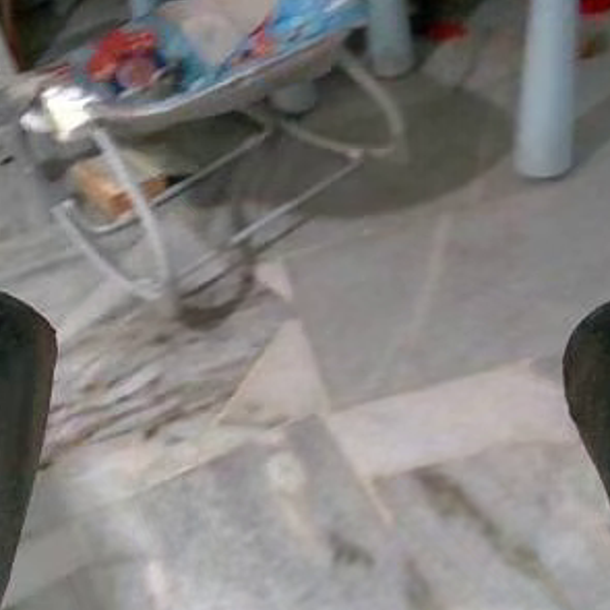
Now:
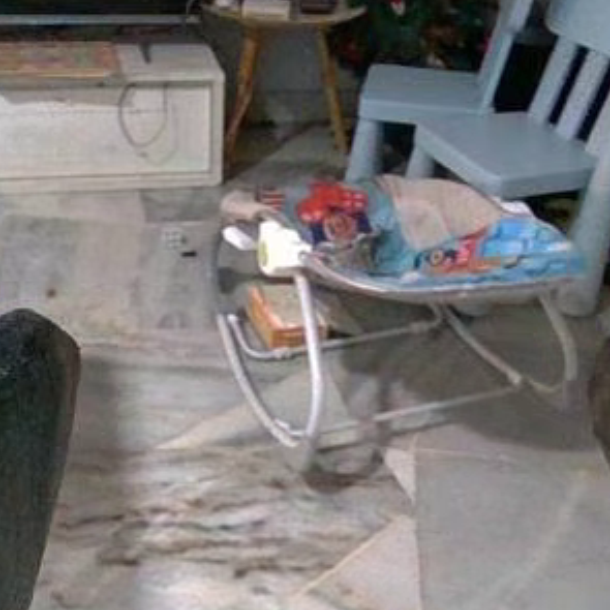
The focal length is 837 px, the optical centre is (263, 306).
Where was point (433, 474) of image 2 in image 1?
[305, 272]
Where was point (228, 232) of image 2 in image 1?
[26, 120]
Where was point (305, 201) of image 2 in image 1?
[92, 60]
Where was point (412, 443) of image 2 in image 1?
[278, 252]
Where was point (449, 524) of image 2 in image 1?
[332, 310]
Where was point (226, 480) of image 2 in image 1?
[110, 357]
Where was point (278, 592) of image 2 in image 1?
[191, 435]
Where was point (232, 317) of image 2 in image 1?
[67, 203]
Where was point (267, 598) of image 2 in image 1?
[183, 445]
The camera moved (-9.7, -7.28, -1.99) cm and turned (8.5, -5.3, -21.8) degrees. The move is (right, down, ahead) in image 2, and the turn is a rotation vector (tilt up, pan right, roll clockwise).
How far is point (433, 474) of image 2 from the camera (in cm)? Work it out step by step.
Same point in image 1: (305, 272)
Lens distortion: small
With the camera's turn undone = (305, 272) rotated by (-8.5, 5.3, 21.8) degrees = (368, 427)
Disparity in x = 368 − 433 = -65 px
Pixels from centre = 368 − 263 = 105 px
Depth = (focal length × move right − pixels from centre × move ahead) ÷ disparity = (837 × (-9.7) − 105 × (-1.99)) ÷ (-65) = (-8118.9 − (-208.95)) ÷ (-65) = -7909.95 ÷ (-65) = 121.7 cm
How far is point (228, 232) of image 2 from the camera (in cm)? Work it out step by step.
Same point in image 1: (26, 120)
Lens distortion: small
With the camera's turn undone = (26, 120) rotated by (-8.5, 5.3, 21.8) degrees = (170, 190)
Disparity in x = 170 − 228 = -58 px
Pixels from centre = 170 − 263 = -93 px
Depth = (focal length × move right − pixels from centre × move ahead) ÷ disparity = (837 × (-9.7) − (-93) × (-1.99)) ÷ (-58) = (-8118.9 − 185.07) ÷ (-58) = -8303.97 ÷ (-58) = 143.2 cm
